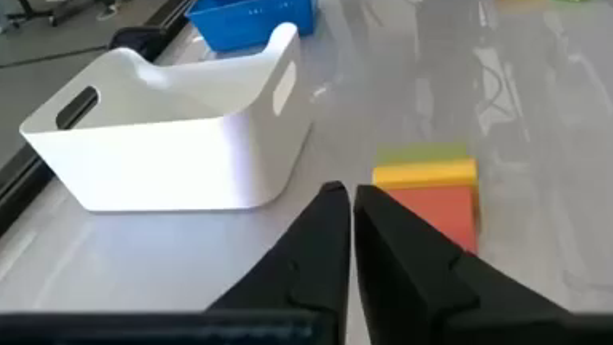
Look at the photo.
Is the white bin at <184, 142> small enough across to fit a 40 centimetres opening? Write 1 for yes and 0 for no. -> 1
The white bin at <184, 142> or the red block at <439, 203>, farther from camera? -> That would be the white bin.
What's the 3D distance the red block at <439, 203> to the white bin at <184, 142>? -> Approximately 171 millimetres.
